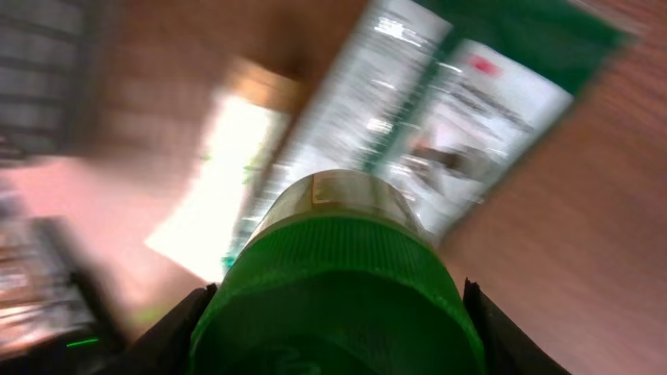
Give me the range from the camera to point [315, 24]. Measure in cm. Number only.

26.2

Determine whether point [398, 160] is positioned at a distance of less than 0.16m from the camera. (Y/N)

N

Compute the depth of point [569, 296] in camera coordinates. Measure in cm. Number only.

19.8

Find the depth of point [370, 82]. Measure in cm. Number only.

23.4

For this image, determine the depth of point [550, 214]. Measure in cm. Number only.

19.9

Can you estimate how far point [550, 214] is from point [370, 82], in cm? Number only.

14.0

